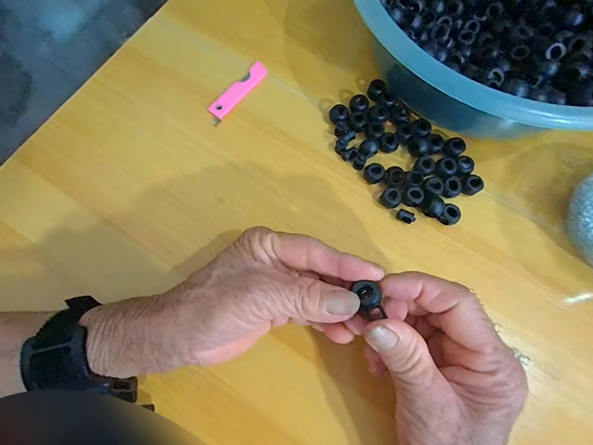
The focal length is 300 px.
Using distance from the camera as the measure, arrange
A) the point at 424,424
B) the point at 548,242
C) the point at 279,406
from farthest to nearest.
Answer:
the point at 548,242, the point at 279,406, the point at 424,424

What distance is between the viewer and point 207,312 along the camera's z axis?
0.539ft

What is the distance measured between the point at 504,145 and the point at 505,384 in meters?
0.22

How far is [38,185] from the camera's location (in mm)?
274

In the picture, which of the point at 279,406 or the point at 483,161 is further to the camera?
the point at 483,161

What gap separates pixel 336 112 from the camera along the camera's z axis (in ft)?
0.91

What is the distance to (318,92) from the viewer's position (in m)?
0.29

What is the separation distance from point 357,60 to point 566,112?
0.590 ft

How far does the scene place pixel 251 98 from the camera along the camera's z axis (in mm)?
288

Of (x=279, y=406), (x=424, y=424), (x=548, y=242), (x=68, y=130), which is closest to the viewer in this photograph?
(x=424, y=424)

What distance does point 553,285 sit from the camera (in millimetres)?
244

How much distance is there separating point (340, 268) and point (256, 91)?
0.667ft

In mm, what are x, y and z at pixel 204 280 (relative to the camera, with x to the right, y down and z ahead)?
(-53, 33, 174)

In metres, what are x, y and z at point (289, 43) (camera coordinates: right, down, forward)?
(-0.008, -0.184, 0.310)

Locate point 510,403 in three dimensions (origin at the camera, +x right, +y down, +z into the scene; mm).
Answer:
(103, 87, 146)

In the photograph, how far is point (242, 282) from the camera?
6.63 inches

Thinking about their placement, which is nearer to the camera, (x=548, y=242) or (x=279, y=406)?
(x=279, y=406)

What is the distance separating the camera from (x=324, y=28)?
31.6 cm

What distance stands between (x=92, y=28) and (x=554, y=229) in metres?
0.81

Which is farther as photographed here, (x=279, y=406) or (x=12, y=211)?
(x=12, y=211)

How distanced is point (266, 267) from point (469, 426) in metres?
0.13

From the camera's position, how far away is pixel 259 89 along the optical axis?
29.1cm
